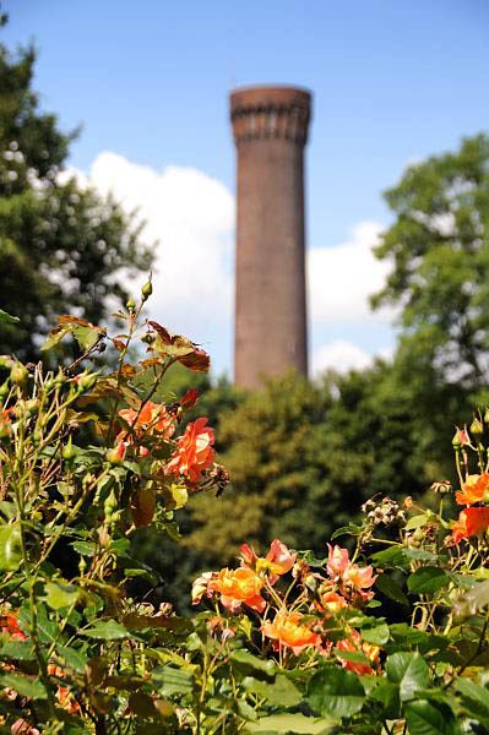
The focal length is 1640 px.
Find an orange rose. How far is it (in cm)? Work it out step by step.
Position in the image: (194, 451)
Opposite edges: (184, 474), (206, 419)
Apparent size = √((206 - 184)² + (474 - 419)²) = 59 px
Actual size ≈ 5.3 cm
Depth = focal length · actual size / apparent size = 1640 · 5.3 / 59 = 147.3 cm
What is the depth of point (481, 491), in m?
1.449
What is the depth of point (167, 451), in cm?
146.3
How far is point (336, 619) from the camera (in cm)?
144.2
